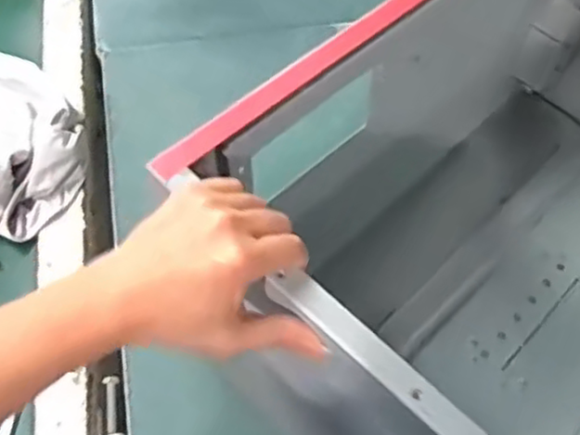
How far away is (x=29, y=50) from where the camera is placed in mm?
892

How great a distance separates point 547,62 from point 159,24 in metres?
0.504

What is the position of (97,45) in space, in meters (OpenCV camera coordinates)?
(-0.237, -0.216, 0.886)

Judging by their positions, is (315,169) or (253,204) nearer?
(253,204)

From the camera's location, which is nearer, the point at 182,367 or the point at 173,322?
the point at 173,322

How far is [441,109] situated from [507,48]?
0.334 feet

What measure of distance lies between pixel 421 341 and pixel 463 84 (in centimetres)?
25.9

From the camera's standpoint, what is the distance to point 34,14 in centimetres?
91.8

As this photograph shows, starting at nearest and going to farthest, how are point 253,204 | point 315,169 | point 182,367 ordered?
point 253,204 → point 315,169 → point 182,367

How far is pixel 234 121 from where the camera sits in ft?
1.364

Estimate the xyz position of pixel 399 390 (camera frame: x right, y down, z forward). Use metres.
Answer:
(0.054, 0.084, 0.319)

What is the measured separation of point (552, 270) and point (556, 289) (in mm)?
23

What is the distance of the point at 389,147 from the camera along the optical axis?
609 millimetres

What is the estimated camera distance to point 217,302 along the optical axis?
0.326 m

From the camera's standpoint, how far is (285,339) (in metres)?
0.343

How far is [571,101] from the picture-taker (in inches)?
32.56

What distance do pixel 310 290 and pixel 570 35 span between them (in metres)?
0.548

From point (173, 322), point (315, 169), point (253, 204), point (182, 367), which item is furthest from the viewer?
point (182, 367)

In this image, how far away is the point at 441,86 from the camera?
1.988ft

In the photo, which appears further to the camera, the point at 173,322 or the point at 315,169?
the point at 315,169

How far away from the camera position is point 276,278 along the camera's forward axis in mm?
355

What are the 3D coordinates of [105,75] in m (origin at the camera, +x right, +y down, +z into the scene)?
(-0.221, -0.174, 0.862)

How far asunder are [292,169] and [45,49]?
500 mm
